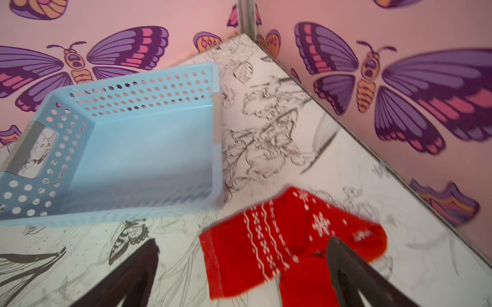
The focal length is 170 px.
The distance from the gripper fingertips to the blue basket at 129,160 is what in centimetres?
Answer:
The blue basket at 129,160 is located 29.8 cm from the end effector's fingertips.
Relative to the hand, does the Santa-faced snowflake sock at 270,239 fall on the left or right?
Answer:
To reach the Santa-faced snowflake sock at 270,239, the hand has to go right.
How much approach distance remains between the fingertips and the Santa-faced snowflake sock at 270,239 in centimetres?
Answer:
Moving straight along its axis, the tool tip reaches the level of the Santa-faced snowflake sock at 270,239 after 8.9 cm.
